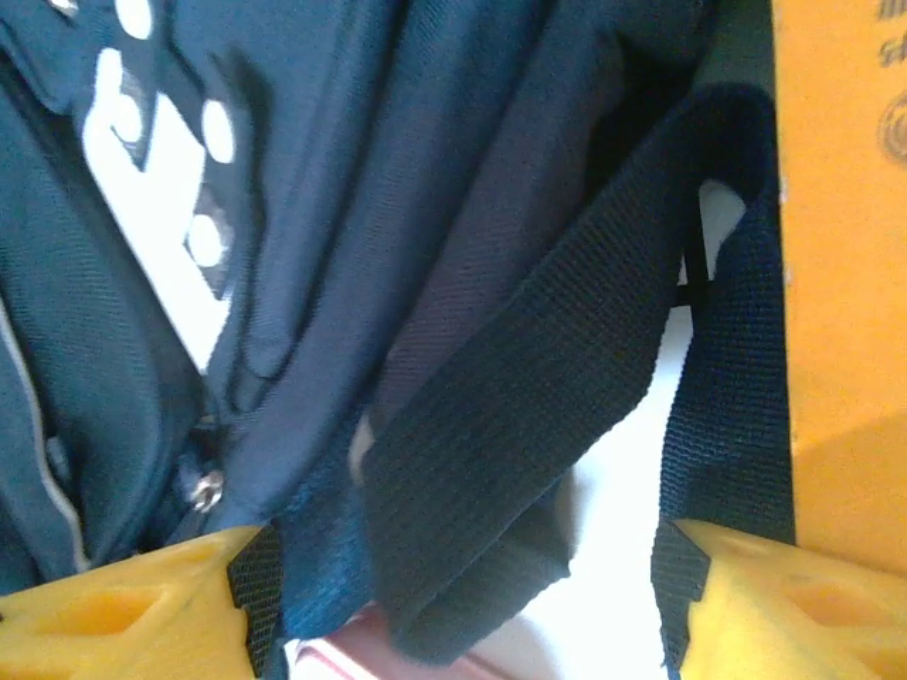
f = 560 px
How far from the camera would you say the loose strap at (539, 425) is?
About 3.4 inches.
Looking at the image, how far left or right of the fingertips is the loose strap at (539, 425)?
Right by 0.4 inches.
